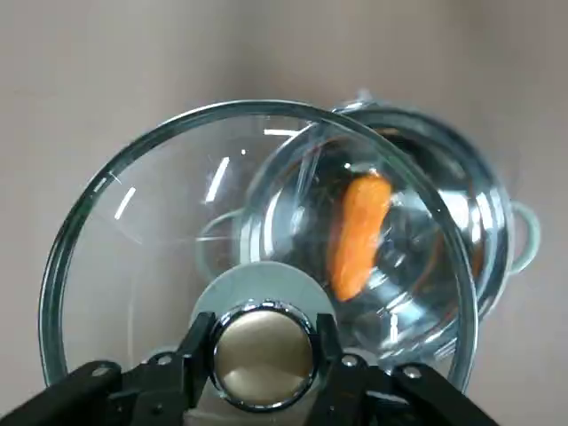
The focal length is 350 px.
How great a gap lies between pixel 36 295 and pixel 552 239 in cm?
63.7

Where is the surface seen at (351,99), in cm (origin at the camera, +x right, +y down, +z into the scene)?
(7.8, -14.0, 40.6)

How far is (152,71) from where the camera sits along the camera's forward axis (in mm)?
389

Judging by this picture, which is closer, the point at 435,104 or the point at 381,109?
the point at 381,109

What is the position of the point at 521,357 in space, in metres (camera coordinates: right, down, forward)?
(0.308, 0.182, 0.446)

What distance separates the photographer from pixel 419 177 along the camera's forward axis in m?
0.205

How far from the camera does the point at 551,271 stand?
440mm

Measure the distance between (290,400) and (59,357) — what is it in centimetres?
13.2

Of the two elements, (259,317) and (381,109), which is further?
(381,109)

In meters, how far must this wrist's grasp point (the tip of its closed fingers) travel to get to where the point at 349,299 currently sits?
0.178

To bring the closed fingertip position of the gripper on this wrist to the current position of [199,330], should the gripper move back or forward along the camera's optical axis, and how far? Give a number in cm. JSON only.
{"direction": "back", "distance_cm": 2.7}

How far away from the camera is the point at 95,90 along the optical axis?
1.269 feet

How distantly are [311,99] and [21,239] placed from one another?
14.67 inches

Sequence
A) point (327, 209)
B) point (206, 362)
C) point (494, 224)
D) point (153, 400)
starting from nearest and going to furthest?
point (153, 400) → point (206, 362) → point (327, 209) → point (494, 224)

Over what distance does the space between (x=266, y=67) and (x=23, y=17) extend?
0.885ft

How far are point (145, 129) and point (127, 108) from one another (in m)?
0.030

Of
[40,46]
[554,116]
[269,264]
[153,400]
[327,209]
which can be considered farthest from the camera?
[554,116]

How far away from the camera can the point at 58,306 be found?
0.181 meters

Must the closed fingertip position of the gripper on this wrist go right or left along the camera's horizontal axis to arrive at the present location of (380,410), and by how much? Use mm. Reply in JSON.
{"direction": "right", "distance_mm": 35}

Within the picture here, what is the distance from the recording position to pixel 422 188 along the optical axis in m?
0.206

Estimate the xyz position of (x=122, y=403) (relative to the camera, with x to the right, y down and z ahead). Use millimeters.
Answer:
(-46, 52, 96)

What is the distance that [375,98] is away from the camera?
0.408 m

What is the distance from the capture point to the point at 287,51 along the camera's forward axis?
1.303 feet

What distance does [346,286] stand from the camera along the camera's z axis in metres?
0.319

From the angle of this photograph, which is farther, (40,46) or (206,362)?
(40,46)

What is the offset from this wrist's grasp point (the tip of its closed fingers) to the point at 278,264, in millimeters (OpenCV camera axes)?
(5, -30, -3)

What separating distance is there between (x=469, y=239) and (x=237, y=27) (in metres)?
0.340
